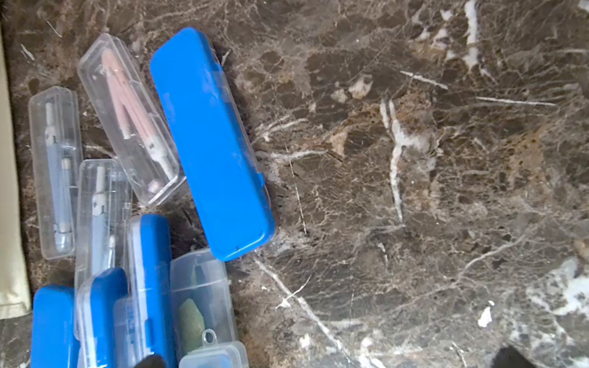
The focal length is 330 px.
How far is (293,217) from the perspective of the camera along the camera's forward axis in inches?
8.97

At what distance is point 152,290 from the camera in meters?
0.223

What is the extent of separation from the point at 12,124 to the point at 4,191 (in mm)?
67

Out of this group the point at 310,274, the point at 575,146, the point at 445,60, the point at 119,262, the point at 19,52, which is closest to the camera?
the point at 575,146

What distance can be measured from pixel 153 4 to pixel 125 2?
3.4 cm

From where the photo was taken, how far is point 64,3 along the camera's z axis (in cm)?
33.7

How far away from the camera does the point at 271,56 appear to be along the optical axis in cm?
23.9

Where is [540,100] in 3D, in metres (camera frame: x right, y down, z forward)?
(0.134, -0.042, 0.166)

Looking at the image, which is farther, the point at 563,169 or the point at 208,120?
the point at 208,120

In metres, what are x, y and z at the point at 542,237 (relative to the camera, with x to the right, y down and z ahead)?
(0.133, 0.027, 0.165)

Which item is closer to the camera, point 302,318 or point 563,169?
point 563,169

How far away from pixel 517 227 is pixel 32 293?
1.361 ft

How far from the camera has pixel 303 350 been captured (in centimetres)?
22.2

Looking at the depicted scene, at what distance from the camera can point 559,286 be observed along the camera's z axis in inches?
6.34

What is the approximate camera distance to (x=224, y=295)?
0.774 feet

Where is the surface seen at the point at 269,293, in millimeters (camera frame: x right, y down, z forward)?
(-16, 70, 234)

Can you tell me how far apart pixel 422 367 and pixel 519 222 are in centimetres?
9.6

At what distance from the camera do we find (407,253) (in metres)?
0.194

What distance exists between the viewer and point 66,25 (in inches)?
13.18

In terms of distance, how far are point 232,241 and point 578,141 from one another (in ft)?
0.683

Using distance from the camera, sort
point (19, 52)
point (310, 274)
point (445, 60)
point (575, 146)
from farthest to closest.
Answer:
point (19, 52)
point (310, 274)
point (445, 60)
point (575, 146)

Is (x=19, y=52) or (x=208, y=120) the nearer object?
(x=208, y=120)

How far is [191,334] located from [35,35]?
31.9 centimetres
